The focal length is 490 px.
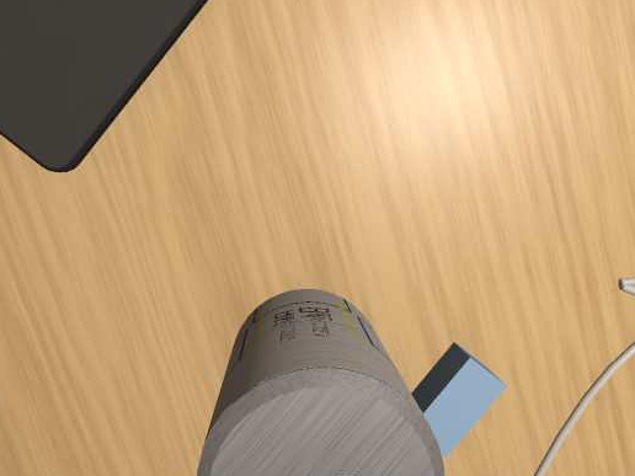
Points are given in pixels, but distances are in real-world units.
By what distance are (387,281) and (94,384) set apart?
0.157 meters

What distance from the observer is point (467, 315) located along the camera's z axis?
0.837ft

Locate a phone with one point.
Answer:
[76, 35]

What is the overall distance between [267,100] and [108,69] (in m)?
0.073

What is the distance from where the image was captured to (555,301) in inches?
10.14

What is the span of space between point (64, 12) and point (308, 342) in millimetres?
182

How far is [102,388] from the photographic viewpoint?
9.72 inches

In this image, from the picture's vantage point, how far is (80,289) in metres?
0.240

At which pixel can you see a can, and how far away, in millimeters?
(313, 420), 140 millimeters

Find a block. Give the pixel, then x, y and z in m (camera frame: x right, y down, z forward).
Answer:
[455, 396], at (0.065, 0.075, 0.236)

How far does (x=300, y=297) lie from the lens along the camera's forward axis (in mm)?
228

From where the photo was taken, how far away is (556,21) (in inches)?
9.46

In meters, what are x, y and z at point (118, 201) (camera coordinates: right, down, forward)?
(-0.096, -0.018, 0.236)

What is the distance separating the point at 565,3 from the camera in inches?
9.43

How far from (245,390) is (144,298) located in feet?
0.390

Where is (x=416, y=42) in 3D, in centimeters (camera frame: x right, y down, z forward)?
(4.7, -9.4, 23.7)

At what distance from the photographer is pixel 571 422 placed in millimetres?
262

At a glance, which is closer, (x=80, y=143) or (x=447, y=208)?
(x=80, y=143)
